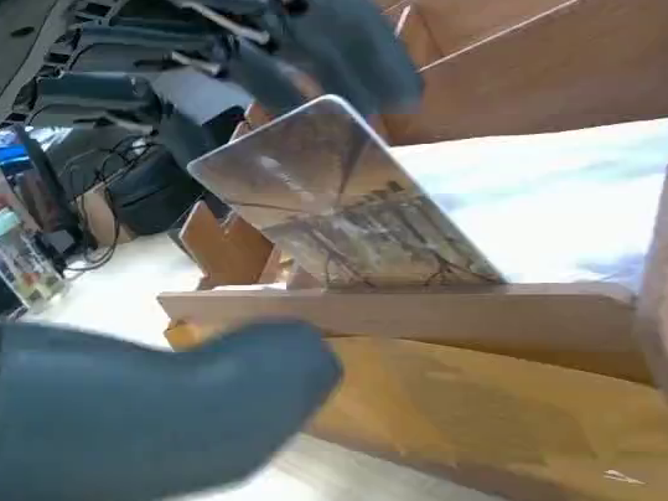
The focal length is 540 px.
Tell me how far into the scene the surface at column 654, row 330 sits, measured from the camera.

Around 8.5 cm

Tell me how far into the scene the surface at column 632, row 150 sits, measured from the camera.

Around 12.8 cm

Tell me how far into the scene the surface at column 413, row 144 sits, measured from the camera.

Around 18.6 cm

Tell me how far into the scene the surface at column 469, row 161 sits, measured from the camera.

Around 15.8 cm

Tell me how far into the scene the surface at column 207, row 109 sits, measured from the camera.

Around 84.3 cm

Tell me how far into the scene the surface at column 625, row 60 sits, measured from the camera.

Around 13.7 cm

